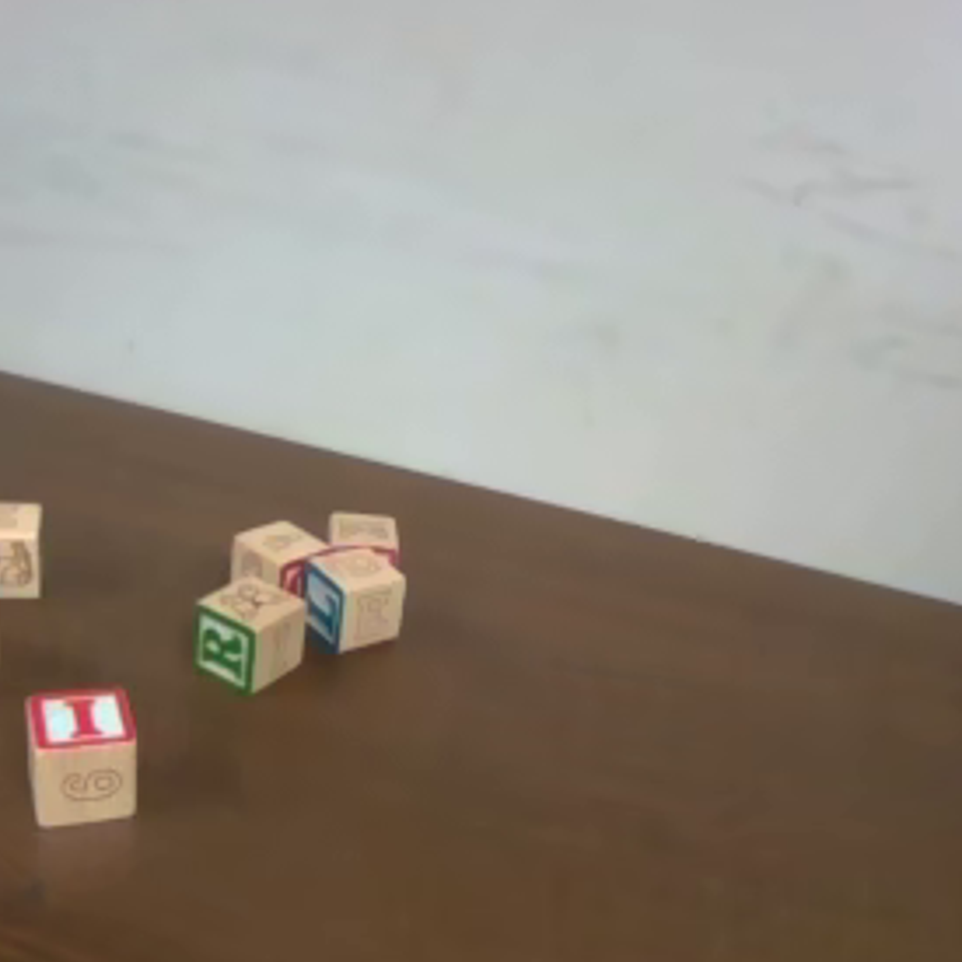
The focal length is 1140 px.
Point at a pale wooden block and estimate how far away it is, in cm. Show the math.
Pixel: (78, 718)
Opposite edges: (78, 694), (86, 820)
Apparent size = √((86 - 78)² + (820 - 694)²) = 126 px
Physical size ≈ 3.9 cm
Depth = focal length × physical size / apparent size = 1140 × 3.9 / 126 = 35.3 cm
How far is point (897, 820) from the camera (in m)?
0.42
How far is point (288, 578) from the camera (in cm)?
46.3
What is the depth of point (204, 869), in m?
0.34
